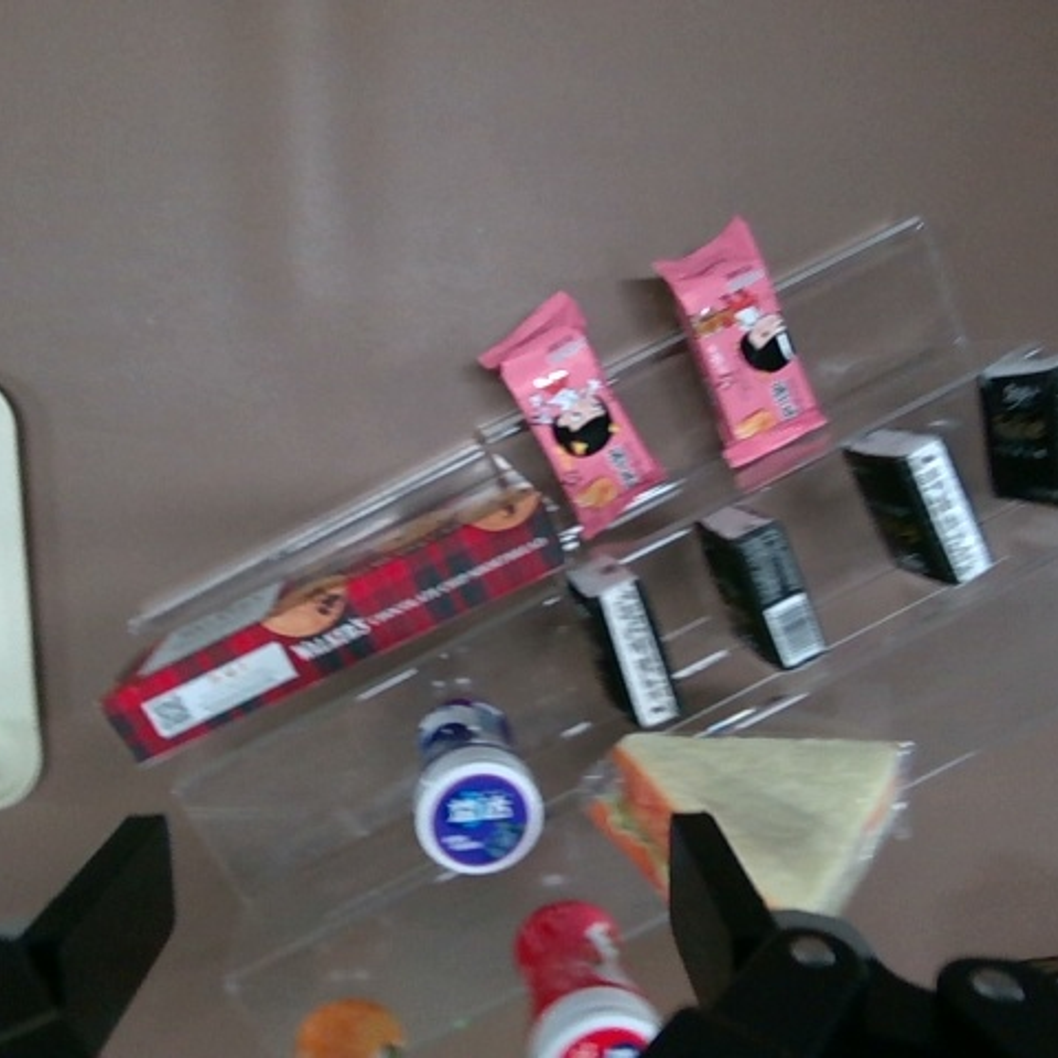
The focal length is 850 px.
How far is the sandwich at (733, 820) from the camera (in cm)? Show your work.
Real size ≈ 12.8 cm
Edges: (591, 813), (883, 829)
Size in pixels = √((883 − 591)² + (829 − 813)²) = 292 px
Distance from the camera = focal length × real size / size in pixels = 850 × 12.8 / 292 = 37.3 cm
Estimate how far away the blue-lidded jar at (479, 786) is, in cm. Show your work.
Real size ≈ 5.2 cm
Edges: (417, 786), (534, 786)
Size in pixels = 534 − 417 = 117 px
Distance from the camera = focal length × real size / size in pixels = 850 × 5.2 / 117 = 37.8 cm
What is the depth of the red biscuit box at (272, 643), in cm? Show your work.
Real size ≈ 23.6 cm
Edges: (110, 718), (549, 516)
Size in pixels = √((549 − 110)² + (718 − 516)²) = 483 px
Distance from the camera = focal length × real size / size in pixels = 850 × 23.6 / 483 = 41.5 cm
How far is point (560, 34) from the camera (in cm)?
48.2
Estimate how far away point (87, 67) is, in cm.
46.2
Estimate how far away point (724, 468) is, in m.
0.52
